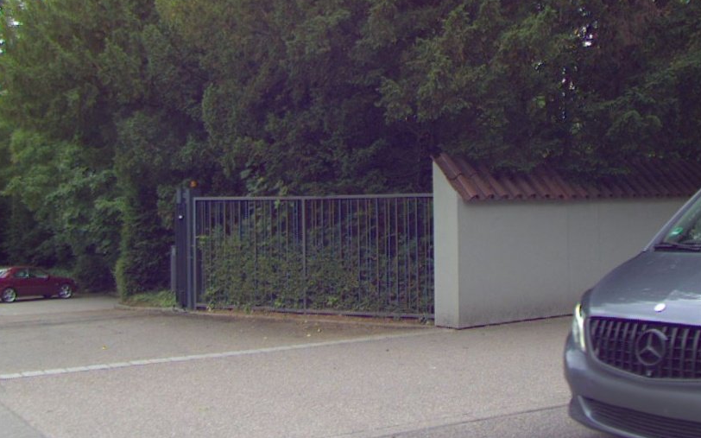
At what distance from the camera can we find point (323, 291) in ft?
37.7

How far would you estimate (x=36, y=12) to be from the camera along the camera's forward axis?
52.1ft

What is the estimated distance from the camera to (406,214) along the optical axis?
11796mm

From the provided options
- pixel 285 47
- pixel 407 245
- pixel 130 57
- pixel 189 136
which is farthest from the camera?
pixel 130 57

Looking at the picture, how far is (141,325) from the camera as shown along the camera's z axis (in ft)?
33.5

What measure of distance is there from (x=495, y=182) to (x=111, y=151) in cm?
709

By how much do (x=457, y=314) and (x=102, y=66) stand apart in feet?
26.3

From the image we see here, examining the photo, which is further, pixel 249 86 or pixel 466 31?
pixel 249 86

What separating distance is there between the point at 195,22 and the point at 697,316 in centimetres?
822

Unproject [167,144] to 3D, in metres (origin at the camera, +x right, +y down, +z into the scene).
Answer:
(-3.20, -1.23, 14.59)

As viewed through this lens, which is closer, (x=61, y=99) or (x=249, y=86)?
(x=249, y=86)

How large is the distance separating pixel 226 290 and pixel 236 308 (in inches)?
31.8

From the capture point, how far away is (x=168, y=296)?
1331 centimetres

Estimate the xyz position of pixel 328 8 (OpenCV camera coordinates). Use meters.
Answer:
(-0.26, -2.26, 9.37)

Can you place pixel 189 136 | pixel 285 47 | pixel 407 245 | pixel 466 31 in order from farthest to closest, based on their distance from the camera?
pixel 189 136 > pixel 407 245 > pixel 466 31 > pixel 285 47

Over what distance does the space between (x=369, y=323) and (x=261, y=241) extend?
9.55 feet

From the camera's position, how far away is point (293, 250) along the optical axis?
1180cm

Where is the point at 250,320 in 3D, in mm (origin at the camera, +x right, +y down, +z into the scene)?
(-1225, 1182, 10351)

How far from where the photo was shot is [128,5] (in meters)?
16.1

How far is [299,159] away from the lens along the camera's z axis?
1190 centimetres

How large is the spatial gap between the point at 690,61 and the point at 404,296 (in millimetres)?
4610

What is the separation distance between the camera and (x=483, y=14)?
9.74 metres

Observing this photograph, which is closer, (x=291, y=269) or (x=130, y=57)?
(x=291, y=269)
